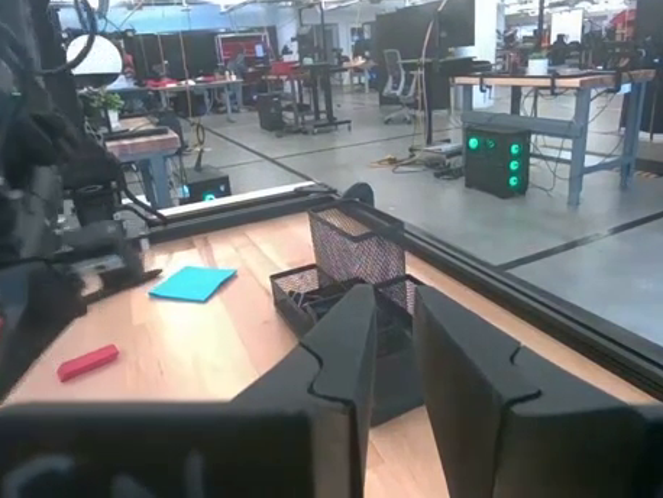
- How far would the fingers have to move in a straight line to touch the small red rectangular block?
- around 412 millimetres
